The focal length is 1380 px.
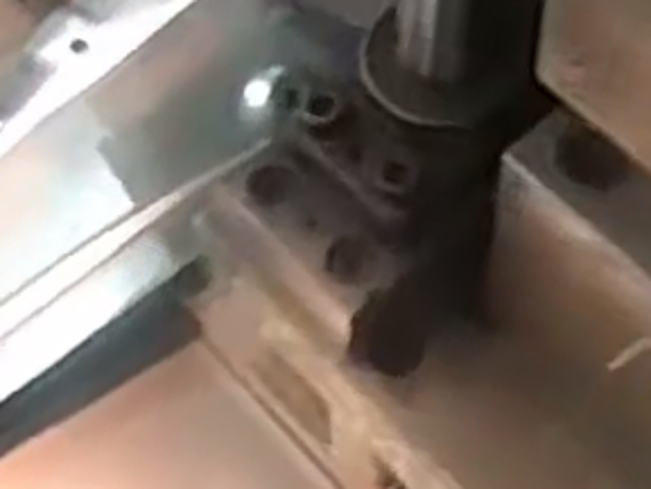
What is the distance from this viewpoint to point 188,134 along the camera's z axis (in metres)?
0.603

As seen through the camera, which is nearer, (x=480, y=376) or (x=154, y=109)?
(x=480, y=376)

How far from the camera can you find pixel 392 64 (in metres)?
0.450

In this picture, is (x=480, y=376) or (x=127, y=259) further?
(x=127, y=259)

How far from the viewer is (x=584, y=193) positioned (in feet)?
1.280

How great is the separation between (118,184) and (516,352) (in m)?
0.211

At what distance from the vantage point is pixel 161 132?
1.981ft

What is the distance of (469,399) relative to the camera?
0.468 m

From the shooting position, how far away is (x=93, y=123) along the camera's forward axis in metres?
0.600

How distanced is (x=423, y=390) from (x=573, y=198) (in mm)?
106

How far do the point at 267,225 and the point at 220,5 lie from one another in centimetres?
16.2

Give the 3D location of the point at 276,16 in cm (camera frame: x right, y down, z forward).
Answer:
(-2.1, -10.0, 60.2)

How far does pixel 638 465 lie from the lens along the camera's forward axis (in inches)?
17.63

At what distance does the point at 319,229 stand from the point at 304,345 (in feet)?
0.152

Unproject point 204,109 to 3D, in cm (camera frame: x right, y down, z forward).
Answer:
(-5.3, -5.9, 60.3)

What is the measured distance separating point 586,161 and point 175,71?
0.842 feet

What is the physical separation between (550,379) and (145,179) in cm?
21.9

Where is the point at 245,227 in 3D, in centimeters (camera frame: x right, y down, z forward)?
(-2.8, -0.6, 48.1)

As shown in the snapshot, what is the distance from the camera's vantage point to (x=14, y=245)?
0.589 meters

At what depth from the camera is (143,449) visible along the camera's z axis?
61.5 cm
